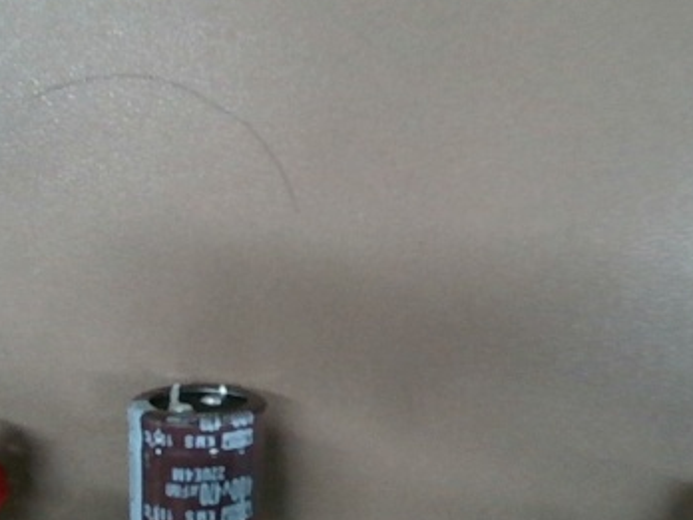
I want to know how far the spot at <435, 267> is from the electrolytic capacitor @ <196, 503>. Estimated: 3.0 in.
Out of the electrolytic capacitor @ <196, 503> and the spot at <329, 433>, which one is the farther away? The spot at <329, 433> is the more distant one.
distance from camera to the spot at <435, 267>? Approximately 7.2 in.
How far off is the spot at <98, 128> from whoever took this picture? 6.9 in, roughly.
How far back from the lens is the spot at <74, 194>? Somewhere near 7.0 in.
